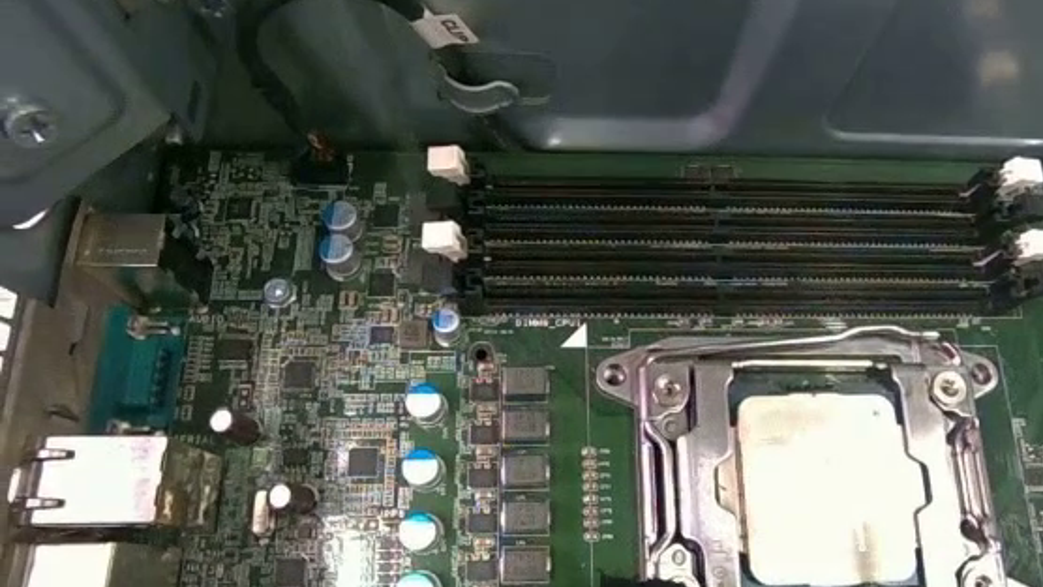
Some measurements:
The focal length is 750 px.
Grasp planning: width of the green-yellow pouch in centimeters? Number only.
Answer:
not visible
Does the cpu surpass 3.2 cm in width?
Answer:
yes
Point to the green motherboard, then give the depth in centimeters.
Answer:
(x=340, y=488), 17.0 cm
